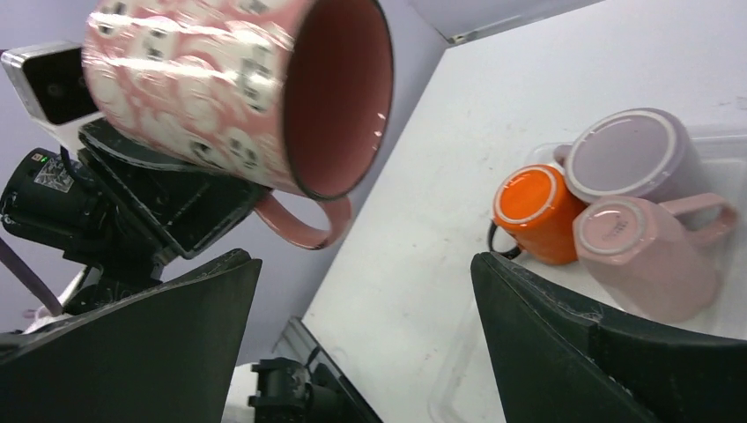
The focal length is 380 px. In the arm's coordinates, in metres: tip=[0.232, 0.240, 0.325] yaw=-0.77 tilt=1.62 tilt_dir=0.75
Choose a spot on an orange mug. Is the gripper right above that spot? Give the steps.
Orange mug: at (537, 207)
Going straight down, the gripper lands at: (662, 417)
Gap right in the picture ≈ 0.000 m
Gap up in the picture ≈ 0.181 m
Picture right, in the arm's axes = (cos(yaw), sin(yaw)) = (cos(-0.77), sin(-0.77)) = (0.718, -0.696)
Picture up, in the arm's axes = (-sin(yaw), cos(yaw)) = (0.696, 0.718)
Move = gap right × picture right + gap up × picture up = 0.000 × (0.718, -0.696) + 0.181 × (0.696, 0.718) = (0.126, 0.130) m
Target = tip + move = (0.232, 0.240) + (0.126, 0.130) = (0.358, 0.370) m
Length of the move = √(0.126² + 0.130²) = 0.181 m
Lined up (within 0.02 m)? 0.181 ≥ 0.02, so no
